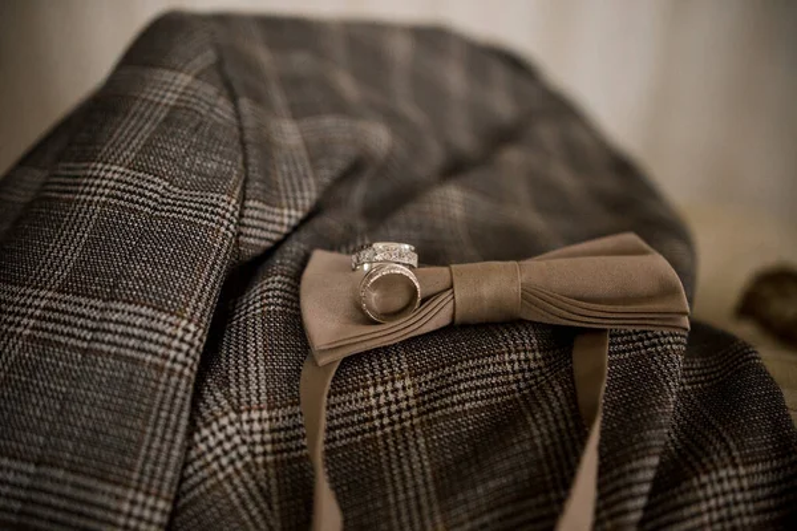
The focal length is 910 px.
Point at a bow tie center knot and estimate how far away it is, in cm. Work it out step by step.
Position in the image: (486, 292)
Endpoints: (454, 295), (520, 288)
Apparent size = sqrt((520 - 454)**2 + (295 - 288)**2) = 66 px
Real size ~ 2.1 cm
Distance from the camera = focal length * real size / apparent size = 910 * 2.1 / 66 = 29.0 cm
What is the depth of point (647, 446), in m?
0.278
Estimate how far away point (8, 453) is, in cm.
27.3
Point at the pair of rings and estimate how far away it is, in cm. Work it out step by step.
Position in the image: (387, 280)
Endpoints: (381, 242), (393, 320)
Apparent size = sqrt((393 - 381)**2 + (320 - 242)**2) = 79 px
Real size ~ 2.6 cm
Distance from the camera = focal length * real size / apparent size = 910 * 2.6 / 79 = 29.9 cm
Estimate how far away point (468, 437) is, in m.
0.293
